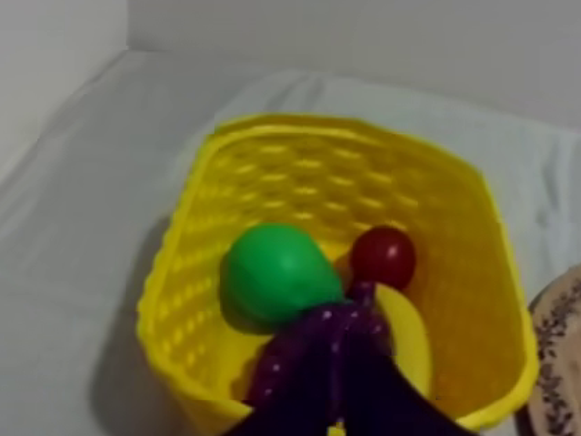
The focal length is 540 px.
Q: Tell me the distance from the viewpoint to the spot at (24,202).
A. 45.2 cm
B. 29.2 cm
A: A. 45.2 cm
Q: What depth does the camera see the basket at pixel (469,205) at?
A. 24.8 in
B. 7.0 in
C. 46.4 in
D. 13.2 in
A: D. 13.2 in
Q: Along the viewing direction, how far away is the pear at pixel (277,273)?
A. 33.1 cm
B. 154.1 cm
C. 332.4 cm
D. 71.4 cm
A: A. 33.1 cm
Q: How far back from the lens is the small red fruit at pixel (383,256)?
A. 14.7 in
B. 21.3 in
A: A. 14.7 in
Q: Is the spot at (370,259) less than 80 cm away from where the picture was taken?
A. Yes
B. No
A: A. Yes
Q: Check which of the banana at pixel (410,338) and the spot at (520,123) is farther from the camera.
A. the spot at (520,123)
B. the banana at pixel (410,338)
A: A. the spot at (520,123)
